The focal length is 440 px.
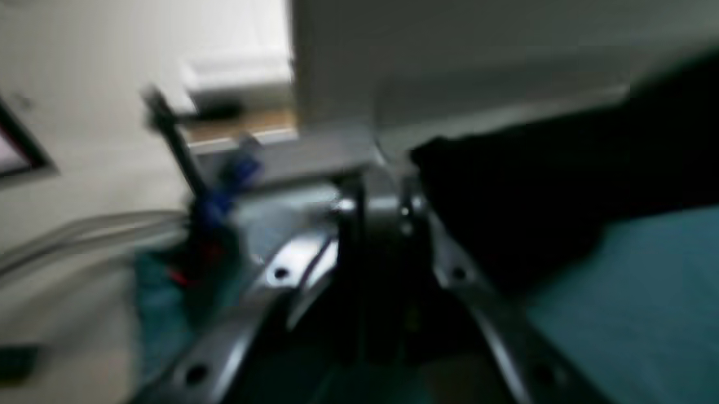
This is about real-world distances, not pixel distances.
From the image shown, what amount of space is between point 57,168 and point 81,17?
10.86 inches

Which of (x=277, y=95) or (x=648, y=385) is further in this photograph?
(x=277, y=95)

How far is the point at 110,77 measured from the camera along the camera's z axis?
2.114 feet

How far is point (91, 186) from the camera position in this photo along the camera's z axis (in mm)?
552

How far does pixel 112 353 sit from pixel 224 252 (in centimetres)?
14.9

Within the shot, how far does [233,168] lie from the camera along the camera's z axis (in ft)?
1.751

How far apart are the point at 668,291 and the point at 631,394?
0.137 meters

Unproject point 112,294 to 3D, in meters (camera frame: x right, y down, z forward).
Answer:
(-0.267, 0.101, 0.482)

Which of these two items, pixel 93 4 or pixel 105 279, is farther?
pixel 93 4

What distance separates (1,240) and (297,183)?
1.112 feet

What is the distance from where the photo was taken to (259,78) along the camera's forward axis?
0.559 m

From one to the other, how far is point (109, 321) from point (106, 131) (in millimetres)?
260

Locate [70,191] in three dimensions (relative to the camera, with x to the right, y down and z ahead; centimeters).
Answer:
(-34.7, -1.1, 54.9)

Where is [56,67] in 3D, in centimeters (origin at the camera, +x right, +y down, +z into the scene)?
(-42.2, -18.7, 65.1)

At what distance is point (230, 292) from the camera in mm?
487

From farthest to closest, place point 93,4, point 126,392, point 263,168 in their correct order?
point 93,4 → point 263,168 → point 126,392

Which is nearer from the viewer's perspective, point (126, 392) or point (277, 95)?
point (126, 392)

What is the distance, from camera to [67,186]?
1.813ft

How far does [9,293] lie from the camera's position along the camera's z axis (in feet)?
1.570

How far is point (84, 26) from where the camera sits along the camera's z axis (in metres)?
0.696

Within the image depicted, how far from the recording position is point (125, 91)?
0.632 metres

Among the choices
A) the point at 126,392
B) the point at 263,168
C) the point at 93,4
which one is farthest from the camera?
the point at 93,4

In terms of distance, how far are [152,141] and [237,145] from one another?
0.125 metres
